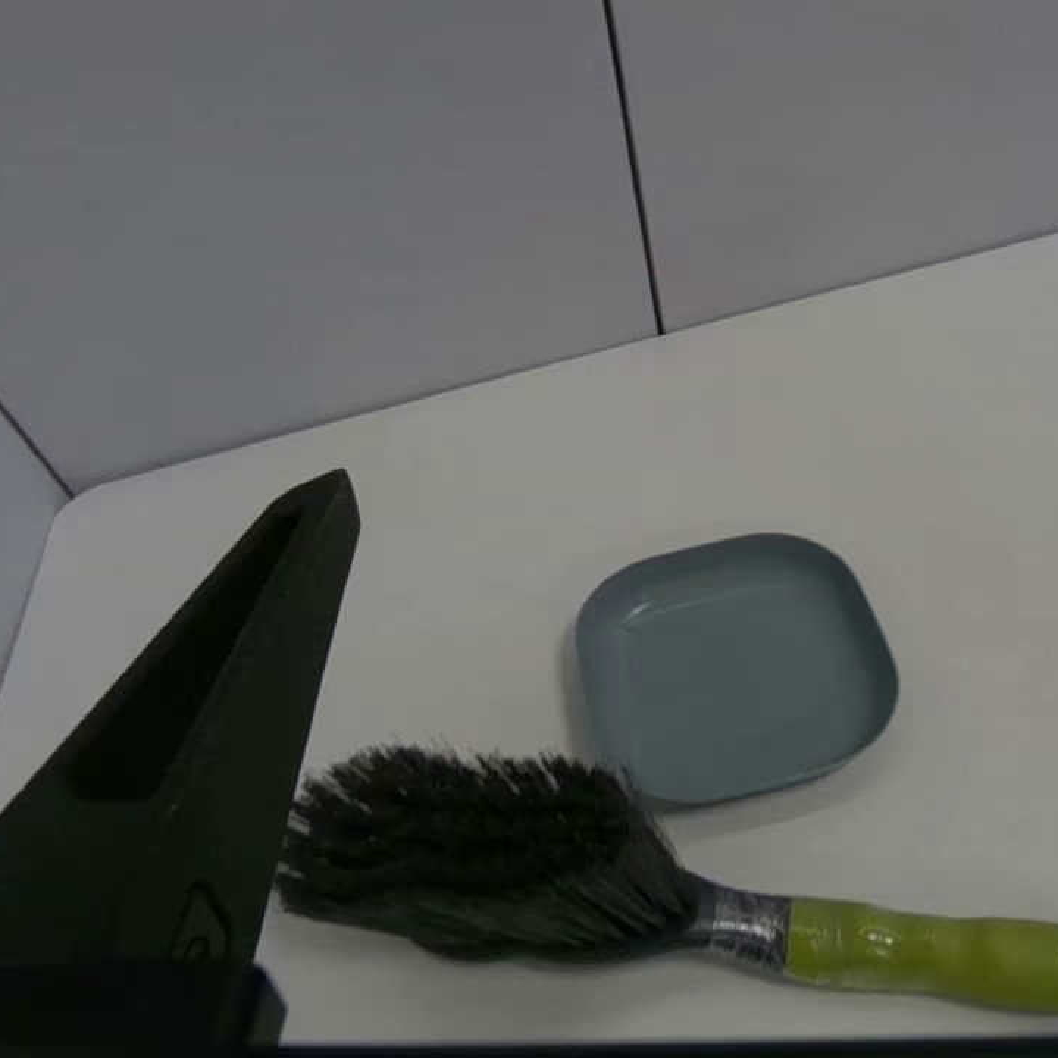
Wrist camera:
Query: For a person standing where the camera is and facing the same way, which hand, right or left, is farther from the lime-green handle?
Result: left
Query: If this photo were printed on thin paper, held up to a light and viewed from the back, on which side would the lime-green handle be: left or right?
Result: left
